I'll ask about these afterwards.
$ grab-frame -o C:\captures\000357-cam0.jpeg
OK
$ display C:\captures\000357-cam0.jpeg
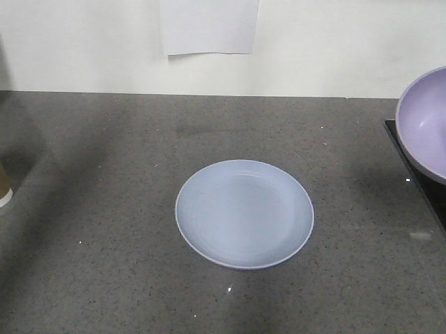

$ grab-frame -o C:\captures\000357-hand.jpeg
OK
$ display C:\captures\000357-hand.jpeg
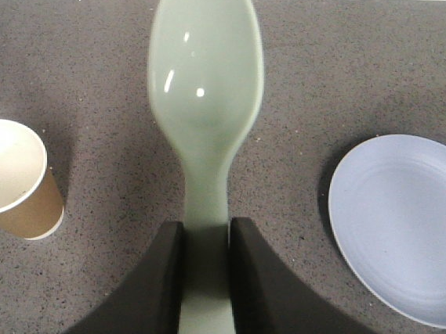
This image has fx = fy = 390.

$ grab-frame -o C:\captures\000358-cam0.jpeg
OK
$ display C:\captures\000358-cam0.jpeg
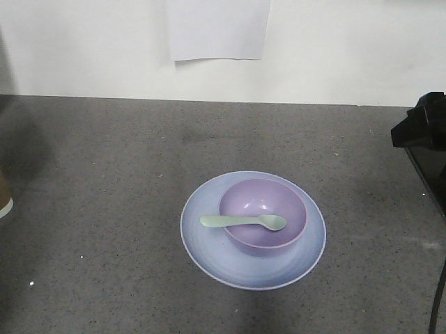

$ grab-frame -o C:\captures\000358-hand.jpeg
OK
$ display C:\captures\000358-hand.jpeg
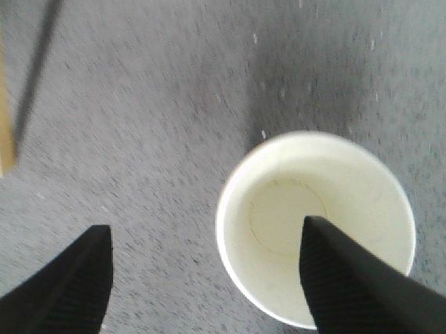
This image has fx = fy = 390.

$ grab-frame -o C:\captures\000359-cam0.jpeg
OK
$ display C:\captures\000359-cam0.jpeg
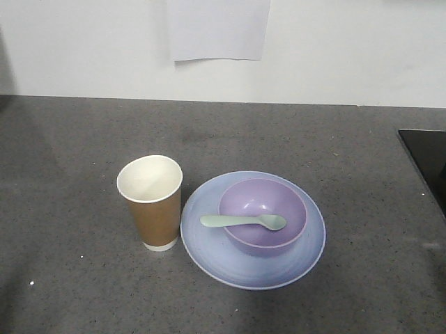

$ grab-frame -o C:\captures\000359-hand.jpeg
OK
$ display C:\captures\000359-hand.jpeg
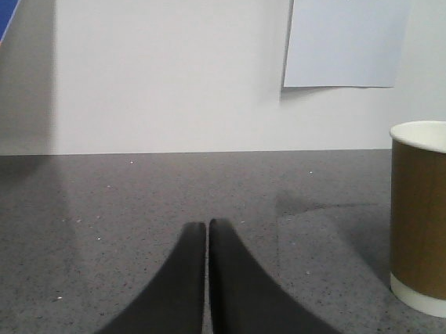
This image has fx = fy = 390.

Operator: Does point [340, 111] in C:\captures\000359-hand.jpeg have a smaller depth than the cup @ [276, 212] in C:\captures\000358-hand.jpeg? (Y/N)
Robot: N
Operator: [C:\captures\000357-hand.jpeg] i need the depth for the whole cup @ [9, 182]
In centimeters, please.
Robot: 40.1 cm
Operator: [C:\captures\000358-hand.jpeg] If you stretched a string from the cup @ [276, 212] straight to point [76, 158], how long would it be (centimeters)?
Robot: 17.3 cm
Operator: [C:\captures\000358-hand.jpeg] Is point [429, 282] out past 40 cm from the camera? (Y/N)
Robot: N
